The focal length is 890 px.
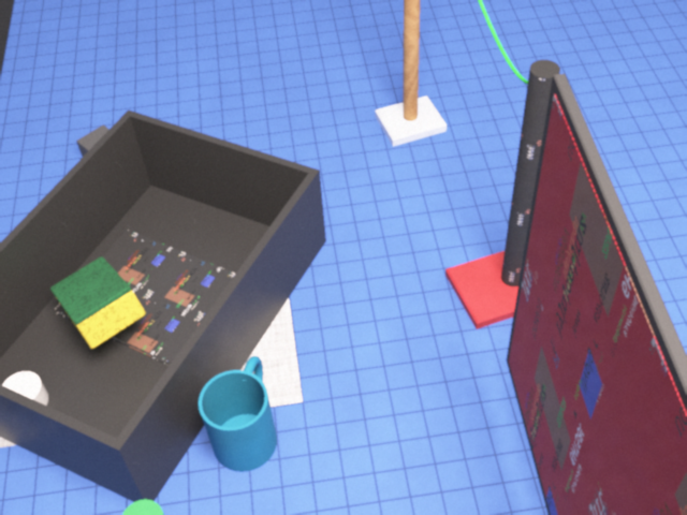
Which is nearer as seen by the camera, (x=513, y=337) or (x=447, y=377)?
(x=513, y=337)

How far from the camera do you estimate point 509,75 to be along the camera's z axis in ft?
4.149

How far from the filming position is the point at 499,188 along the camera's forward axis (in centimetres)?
112.2

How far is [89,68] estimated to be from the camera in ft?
4.339

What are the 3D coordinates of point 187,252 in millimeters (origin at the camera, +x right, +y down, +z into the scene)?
(-189, -6, 1073)

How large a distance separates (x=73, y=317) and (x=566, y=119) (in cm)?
56.8

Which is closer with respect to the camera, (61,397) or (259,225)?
(61,397)

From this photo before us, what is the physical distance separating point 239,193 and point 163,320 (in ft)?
0.600

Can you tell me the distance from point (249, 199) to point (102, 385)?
28.0 cm

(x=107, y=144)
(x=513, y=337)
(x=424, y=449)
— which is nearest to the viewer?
(x=513, y=337)

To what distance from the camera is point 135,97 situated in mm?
1274

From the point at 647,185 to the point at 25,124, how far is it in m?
0.844

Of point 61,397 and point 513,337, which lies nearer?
point 513,337

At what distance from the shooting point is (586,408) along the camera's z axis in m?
0.586

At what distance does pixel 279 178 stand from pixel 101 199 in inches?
8.75

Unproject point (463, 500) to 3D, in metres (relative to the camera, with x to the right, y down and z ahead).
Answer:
(0.115, 0.234, 0.854)

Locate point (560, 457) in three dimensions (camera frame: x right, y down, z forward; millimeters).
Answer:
(164, 151, 668)

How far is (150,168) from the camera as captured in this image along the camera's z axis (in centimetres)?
112.3

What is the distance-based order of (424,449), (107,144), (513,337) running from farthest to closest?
(107,144) > (424,449) > (513,337)

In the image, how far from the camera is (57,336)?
39.40 inches

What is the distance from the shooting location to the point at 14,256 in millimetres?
952

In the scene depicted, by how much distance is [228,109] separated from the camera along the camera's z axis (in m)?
1.245

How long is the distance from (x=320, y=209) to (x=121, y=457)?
0.376 metres
